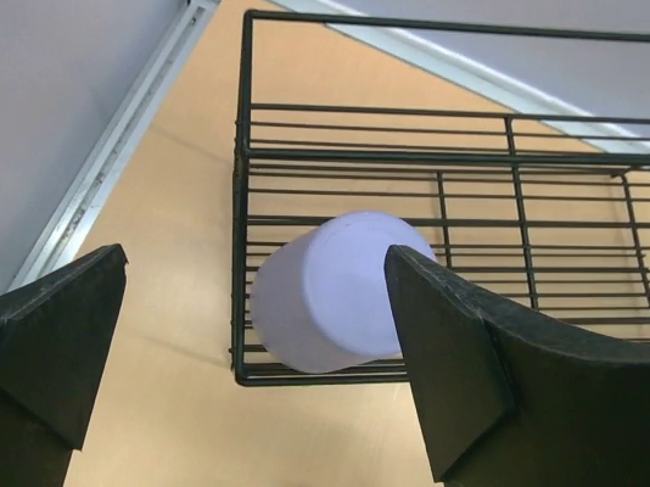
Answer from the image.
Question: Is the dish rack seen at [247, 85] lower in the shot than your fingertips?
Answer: no

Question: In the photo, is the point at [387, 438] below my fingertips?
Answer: yes

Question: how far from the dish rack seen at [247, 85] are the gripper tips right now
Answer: 11.9 centimeters

